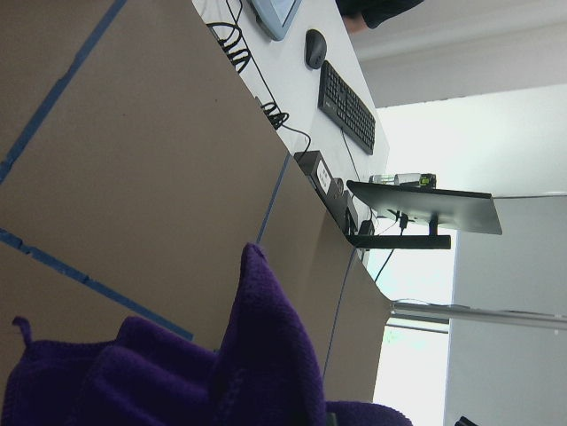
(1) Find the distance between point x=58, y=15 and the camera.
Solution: The depth is 0.421 m.
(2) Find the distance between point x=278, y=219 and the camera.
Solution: The depth is 0.797 m.
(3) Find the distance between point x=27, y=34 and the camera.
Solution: The depth is 0.394 m.
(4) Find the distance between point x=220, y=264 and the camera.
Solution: The depth is 0.645 m.
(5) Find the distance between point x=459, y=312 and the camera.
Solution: The depth is 1.385 m.
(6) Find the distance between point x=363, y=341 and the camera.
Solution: The depth is 1.211 m.
